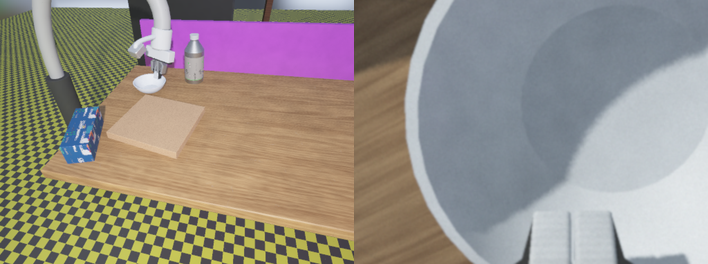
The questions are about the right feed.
Which is the more distant of point column 614, row 136 and point column 427, row 110?
A: point column 427, row 110 B: point column 614, row 136
=> B: point column 614, row 136
Can you tell me whether point column 662, row 259 or point column 431, row 224 is closer to the camera?
A: point column 431, row 224 B: point column 662, row 259
=> B: point column 662, row 259
Which of point column 486, row 31 and point column 355, row 107 is the camera farther from?
A: point column 486, row 31 B: point column 355, row 107
=> B: point column 355, row 107
Depth estimate for point column 415, row 29, please.
A: 77 mm B: 291 mm C: 150 mm
=> C: 150 mm
Straight-line distance, point column 662, row 259 to the bowl at pixel column 636, row 82?
A: 39 mm B: 57 mm
=> B: 57 mm
Guess how far the bowl at pixel column 636, row 82 is from the lens.
A: 322 mm B: 68 mm C: 148 mm
=> C: 148 mm
